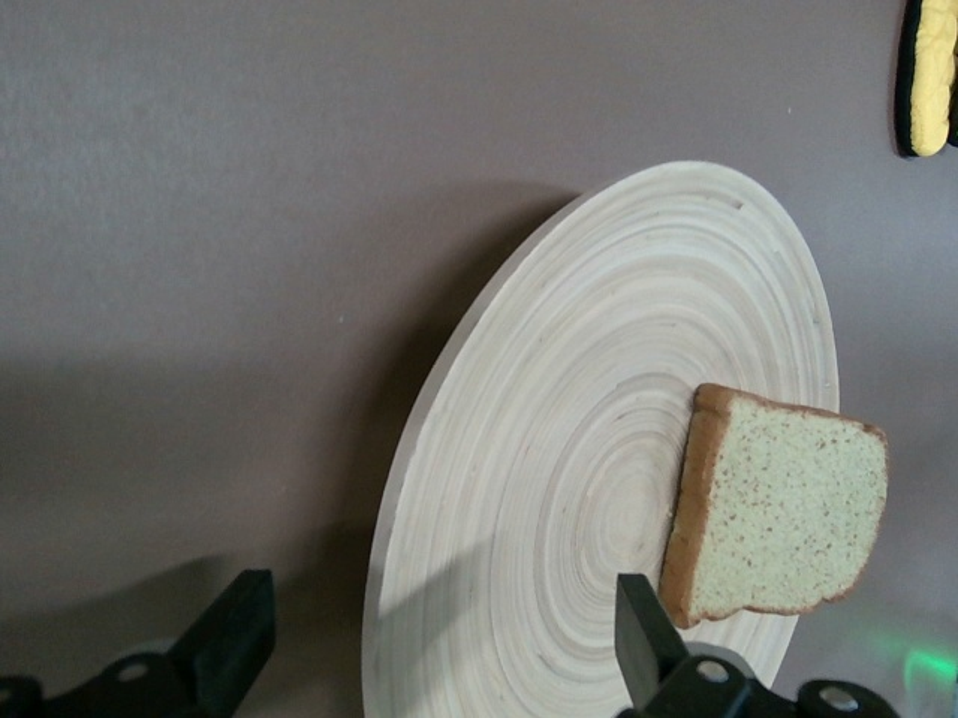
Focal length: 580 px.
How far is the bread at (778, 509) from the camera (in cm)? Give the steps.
Actual span ≈ 10.4 cm
Edges: (759, 610), (798, 407)
Span in pixels = √((798 - 759)² + (610 - 407)²) = 207 px
Distance = focal length × actual span / span in pixels = 580 × 10.4 / 207 = 29.1 cm
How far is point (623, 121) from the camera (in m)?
0.250
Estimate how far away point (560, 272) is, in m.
0.184
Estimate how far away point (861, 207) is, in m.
0.429
